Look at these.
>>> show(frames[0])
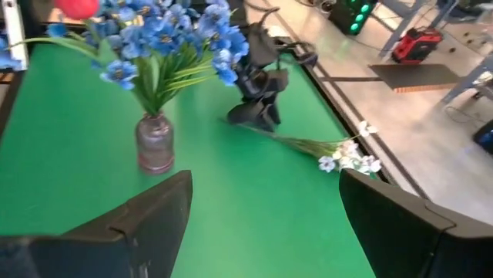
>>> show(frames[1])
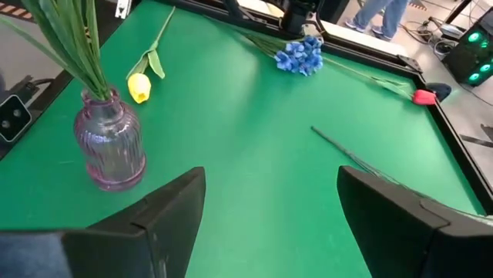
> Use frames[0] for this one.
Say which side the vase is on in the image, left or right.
left
